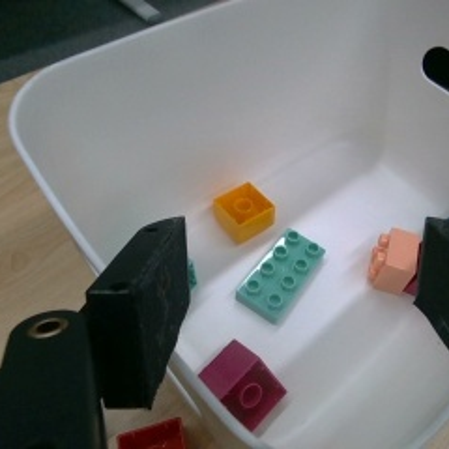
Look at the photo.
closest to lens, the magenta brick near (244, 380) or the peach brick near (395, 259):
The magenta brick.
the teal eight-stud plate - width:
0.03 m.
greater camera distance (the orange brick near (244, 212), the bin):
The orange brick.
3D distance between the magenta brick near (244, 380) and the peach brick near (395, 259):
0.12 m.
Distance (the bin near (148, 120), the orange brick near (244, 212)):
0.09 m.
